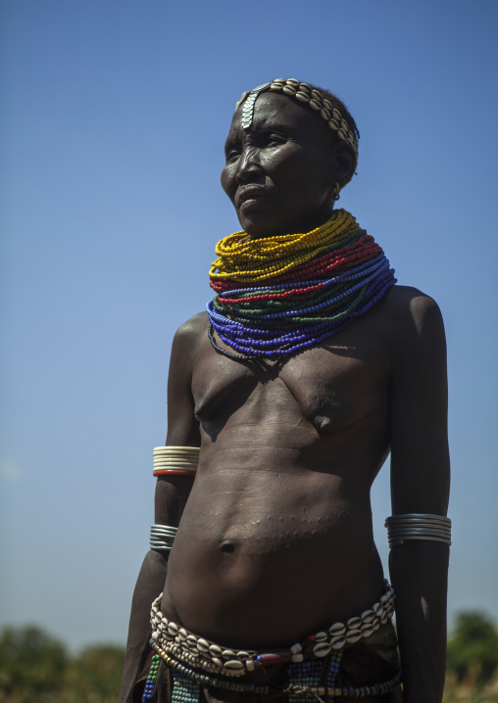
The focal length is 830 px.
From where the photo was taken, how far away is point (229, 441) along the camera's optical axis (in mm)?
3531

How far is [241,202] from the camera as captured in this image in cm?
392

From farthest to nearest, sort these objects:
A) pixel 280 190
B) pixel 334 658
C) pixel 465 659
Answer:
pixel 465 659, pixel 280 190, pixel 334 658

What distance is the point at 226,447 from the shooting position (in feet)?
11.6

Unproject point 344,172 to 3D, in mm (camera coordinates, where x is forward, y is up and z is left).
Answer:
(4125, 889, -475)

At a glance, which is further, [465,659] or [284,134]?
[465,659]

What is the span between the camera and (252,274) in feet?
12.3

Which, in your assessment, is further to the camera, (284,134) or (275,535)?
(284,134)

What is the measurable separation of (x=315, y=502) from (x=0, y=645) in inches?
810

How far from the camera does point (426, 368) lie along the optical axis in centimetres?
349

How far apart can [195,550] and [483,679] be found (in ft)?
60.2

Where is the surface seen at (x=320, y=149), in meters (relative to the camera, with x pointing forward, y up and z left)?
(3.96, 0.96, -0.34)

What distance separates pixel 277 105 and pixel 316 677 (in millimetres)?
2536

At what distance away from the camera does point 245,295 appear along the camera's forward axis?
3746mm

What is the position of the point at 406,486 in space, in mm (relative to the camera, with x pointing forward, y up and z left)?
(3396, -552, -644)

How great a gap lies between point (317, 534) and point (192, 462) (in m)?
0.99

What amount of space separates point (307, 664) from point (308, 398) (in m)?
1.02

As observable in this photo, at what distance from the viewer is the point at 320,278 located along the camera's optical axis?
145 inches

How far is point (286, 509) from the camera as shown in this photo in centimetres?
322

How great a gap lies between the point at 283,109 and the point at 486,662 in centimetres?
2093

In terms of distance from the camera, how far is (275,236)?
3.83 metres

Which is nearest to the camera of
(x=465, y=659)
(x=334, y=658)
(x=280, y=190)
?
(x=334, y=658)

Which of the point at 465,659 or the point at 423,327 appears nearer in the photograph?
the point at 423,327
